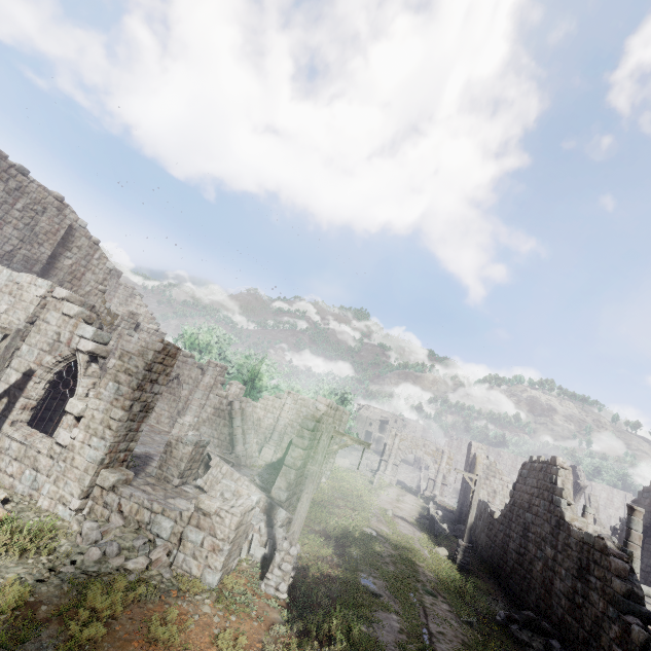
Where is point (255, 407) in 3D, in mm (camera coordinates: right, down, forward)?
(-6281, 7448, 29438)

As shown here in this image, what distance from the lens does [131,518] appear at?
367 inches

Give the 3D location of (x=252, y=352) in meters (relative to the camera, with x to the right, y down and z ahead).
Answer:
(-8.06, 3.04, 36.20)

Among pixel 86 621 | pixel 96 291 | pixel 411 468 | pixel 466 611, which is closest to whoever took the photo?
pixel 86 621

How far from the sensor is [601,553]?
1127 cm

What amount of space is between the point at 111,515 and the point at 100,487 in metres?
1.07

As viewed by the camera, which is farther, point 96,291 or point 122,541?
point 96,291

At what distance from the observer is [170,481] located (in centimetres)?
1420

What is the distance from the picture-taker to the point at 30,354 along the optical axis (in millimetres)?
11700

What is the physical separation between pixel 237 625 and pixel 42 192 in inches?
973

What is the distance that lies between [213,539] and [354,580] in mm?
5936

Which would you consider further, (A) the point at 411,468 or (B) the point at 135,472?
(A) the point at 411,468

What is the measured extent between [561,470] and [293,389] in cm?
3000

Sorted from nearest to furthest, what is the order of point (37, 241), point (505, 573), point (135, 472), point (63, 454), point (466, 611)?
point (63, 454) < point (466, 611) < point (135, 472) < point (505, 573) < point (37, 241)

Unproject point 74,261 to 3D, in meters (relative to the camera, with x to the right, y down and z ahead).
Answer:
(-17.61, -4.41, 23.01)

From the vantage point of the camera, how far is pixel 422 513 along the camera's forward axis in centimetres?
2727

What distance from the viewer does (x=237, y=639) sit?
23.3 ft

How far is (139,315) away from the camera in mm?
29388

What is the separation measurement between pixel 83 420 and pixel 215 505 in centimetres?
517

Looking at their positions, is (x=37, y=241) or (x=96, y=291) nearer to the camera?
(x=37, y=241)

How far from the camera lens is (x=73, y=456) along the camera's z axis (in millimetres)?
9976

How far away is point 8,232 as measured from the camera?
1898 cm

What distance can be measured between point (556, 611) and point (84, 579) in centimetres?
1593
